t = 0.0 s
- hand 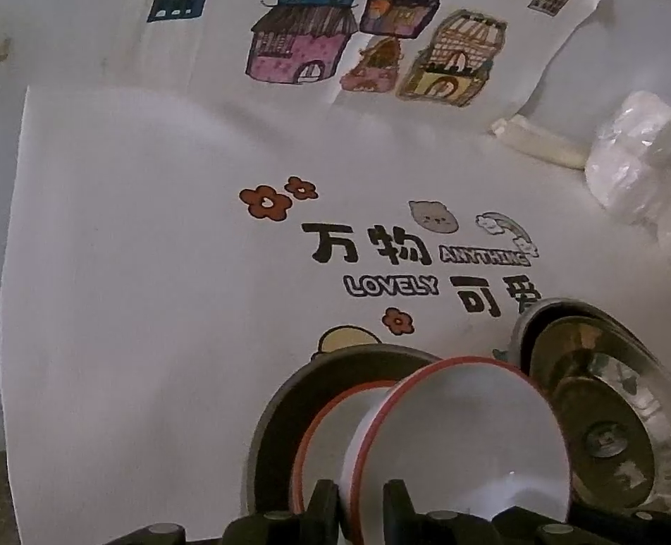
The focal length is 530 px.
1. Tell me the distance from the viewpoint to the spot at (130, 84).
34.3 centimetres
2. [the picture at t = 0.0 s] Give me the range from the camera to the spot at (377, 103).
44.4 centimetres
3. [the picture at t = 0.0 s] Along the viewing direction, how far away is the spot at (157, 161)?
30.6 centimetres
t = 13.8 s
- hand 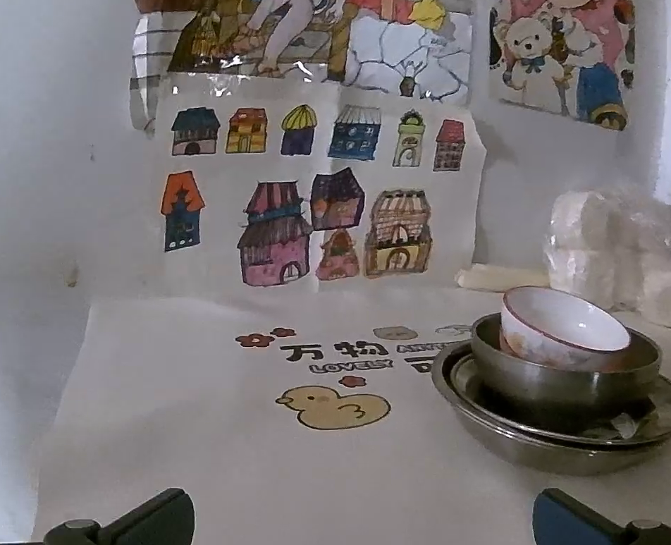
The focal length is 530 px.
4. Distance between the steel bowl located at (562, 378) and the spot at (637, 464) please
8.3 centimetres
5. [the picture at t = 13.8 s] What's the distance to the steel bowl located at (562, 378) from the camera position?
26.3 centimetres
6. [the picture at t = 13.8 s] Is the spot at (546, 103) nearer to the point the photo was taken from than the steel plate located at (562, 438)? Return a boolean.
false
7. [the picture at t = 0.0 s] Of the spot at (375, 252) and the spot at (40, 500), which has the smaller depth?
the spot at (40, 500)
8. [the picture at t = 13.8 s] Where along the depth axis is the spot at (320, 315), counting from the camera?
50.6 centimetres
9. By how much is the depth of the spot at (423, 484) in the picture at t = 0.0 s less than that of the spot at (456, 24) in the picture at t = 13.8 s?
39.5 centimetres
